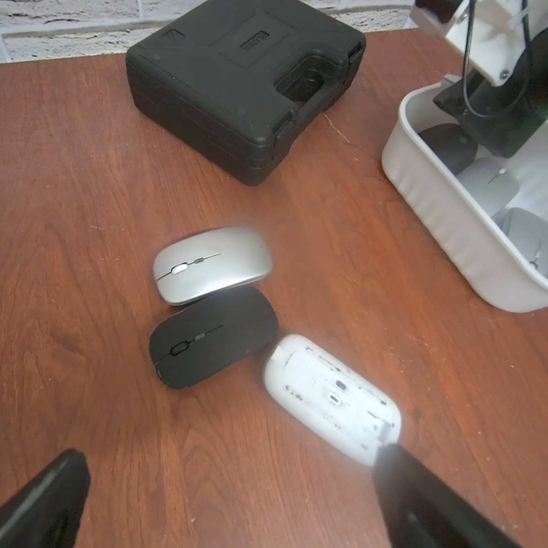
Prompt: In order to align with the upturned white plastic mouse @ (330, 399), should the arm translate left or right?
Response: Right.

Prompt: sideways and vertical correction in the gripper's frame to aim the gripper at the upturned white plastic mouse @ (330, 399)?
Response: Right 7.3 centimetres; down 9.4 centimetres.

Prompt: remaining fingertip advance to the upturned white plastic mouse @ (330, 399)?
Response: 11.0 centimetres.

